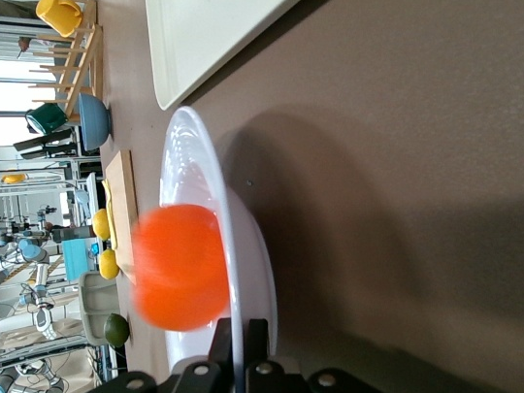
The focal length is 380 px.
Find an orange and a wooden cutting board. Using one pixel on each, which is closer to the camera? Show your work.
Orange: at (180, 294), depth ≈ 19.0 cm
Wooden cutting board: at (117, 173), depth ≈ 70.6 cm
Depths: 19.0 < 70.6
Answer: orange
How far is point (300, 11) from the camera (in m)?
0.171
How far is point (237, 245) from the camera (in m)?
0.160
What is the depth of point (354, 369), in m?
0.162
